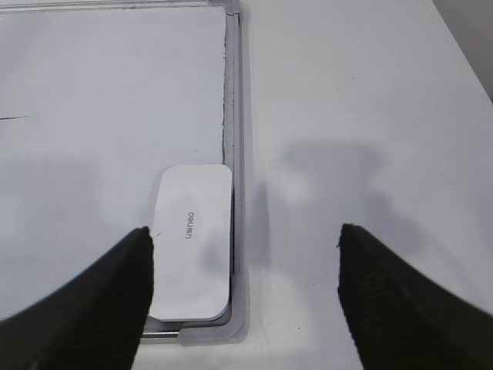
(1) To center the gripper on the white eraser, go left or right?
Solution: left
(2) How much distance separates the camera from the white eraser? In mm, please. Digits only.
Solution: 286
